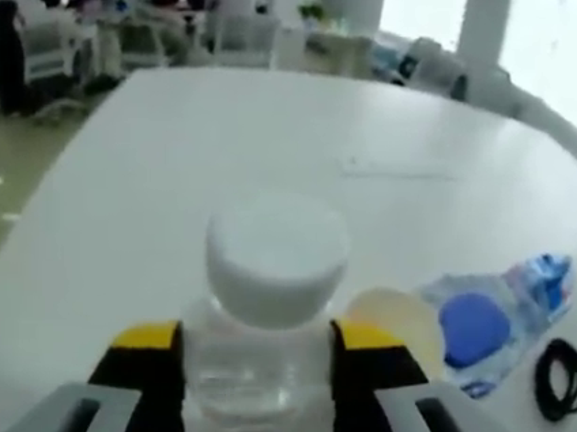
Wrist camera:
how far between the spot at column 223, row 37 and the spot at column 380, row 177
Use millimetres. 2001 millimetres
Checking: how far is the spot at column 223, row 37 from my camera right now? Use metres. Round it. 1.84 metres
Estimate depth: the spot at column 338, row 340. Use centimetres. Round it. 9 centimetres
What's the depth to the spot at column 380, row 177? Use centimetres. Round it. 43 centimetres
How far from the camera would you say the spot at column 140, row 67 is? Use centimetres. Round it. 179 centimetres
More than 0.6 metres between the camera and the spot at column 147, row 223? No
